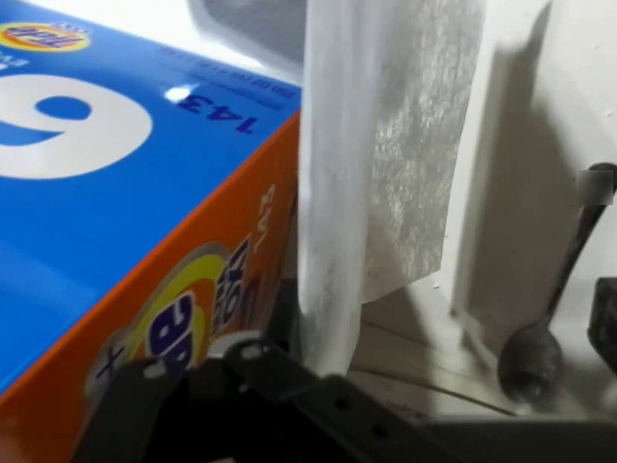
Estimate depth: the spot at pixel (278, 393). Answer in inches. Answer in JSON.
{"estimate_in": 3.9}
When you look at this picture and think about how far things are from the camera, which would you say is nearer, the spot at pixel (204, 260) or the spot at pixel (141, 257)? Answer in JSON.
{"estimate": "spot at pixel (141, 257)"}
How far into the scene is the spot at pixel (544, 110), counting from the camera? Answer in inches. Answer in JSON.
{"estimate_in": 11.1}
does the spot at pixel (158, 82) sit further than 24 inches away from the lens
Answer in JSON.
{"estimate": false}
